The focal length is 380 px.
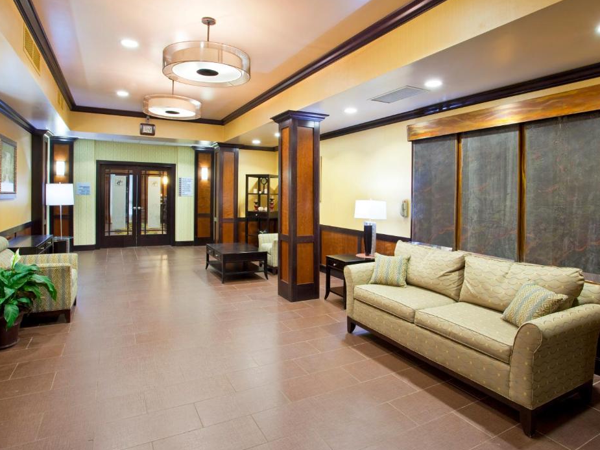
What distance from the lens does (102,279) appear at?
20.7 ft

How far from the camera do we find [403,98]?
4424 mm

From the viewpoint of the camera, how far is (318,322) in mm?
4404

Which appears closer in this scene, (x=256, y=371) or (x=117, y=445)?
(x=117, y=445)

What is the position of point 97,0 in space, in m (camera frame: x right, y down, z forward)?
(-1.75, -1.94, 3.22)

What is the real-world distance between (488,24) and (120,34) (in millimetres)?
3486

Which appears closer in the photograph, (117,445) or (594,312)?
(117,445)

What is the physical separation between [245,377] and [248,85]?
435 centimetres

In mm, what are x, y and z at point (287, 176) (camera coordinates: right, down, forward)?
(-188, -690, 5372)

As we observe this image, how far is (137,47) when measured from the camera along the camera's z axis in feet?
13.9

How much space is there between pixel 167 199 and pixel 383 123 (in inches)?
265

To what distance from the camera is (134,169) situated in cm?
984

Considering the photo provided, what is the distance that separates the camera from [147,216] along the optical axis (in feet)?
33.0

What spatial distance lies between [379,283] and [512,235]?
4.72 feet

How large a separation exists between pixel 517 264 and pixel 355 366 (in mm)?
1635

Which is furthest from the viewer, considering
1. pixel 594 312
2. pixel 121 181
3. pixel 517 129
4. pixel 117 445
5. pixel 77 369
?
pixel 121 181

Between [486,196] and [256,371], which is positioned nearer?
[256,371]

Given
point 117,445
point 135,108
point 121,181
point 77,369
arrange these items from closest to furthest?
point 117,445, point 77,369, point 135,108, point 121,181

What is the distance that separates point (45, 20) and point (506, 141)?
4.74m

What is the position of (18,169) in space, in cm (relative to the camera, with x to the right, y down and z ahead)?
(-460, -91, 606)

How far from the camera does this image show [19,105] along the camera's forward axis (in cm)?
489

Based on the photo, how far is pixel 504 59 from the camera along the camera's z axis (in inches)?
125

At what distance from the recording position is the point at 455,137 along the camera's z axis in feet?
14.7
